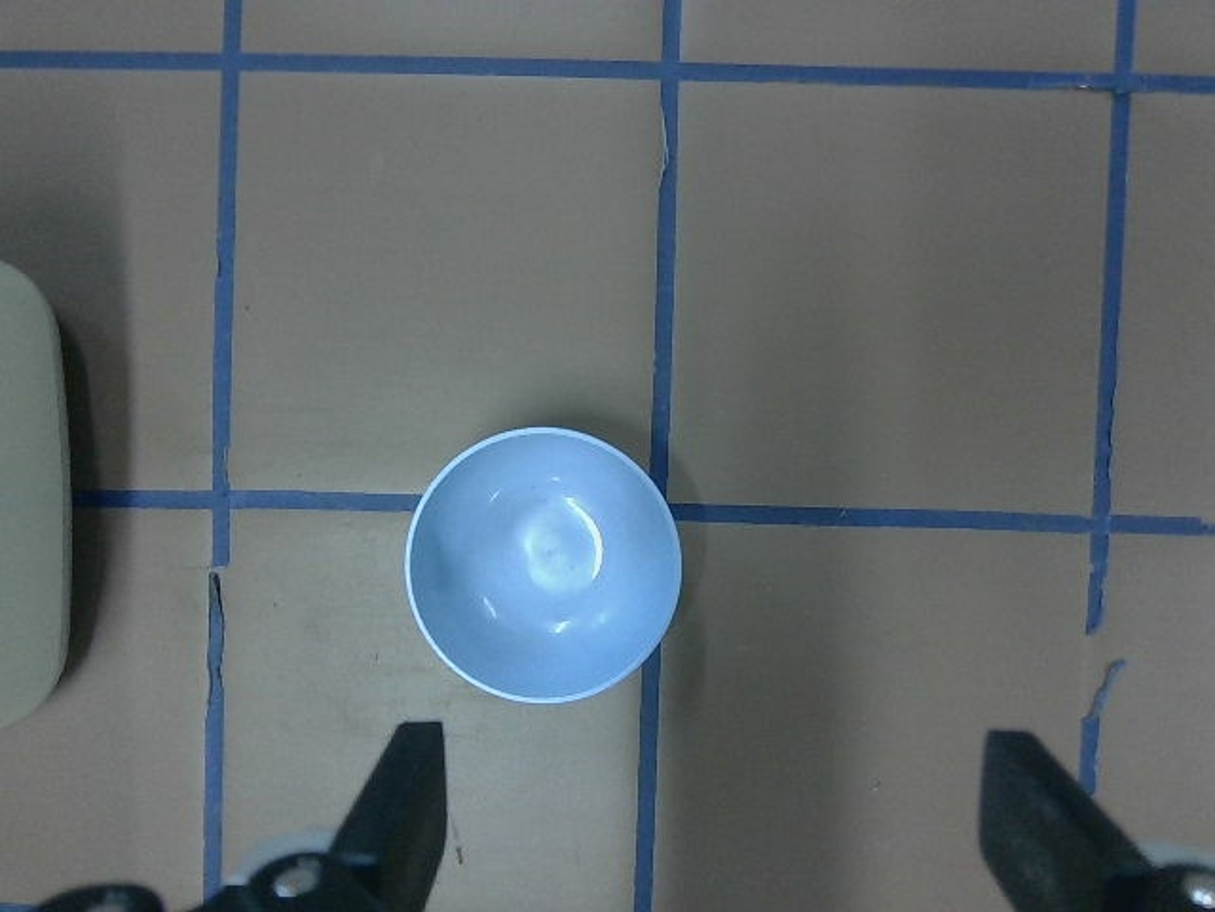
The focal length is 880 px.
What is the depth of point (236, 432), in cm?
49.4
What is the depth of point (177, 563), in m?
0.497
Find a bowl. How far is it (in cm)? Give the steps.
Position in the image: (542, 546)
Edge pixels: (405, 565), (680, 565)
Size in pixels = 680 - 405 = 275 px
Real size: about 13.9 cm
Distance from the camera = focal length * real size / size in pixels = 880 * 13.9 / 275 = 44.5 cm
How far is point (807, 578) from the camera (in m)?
0.487
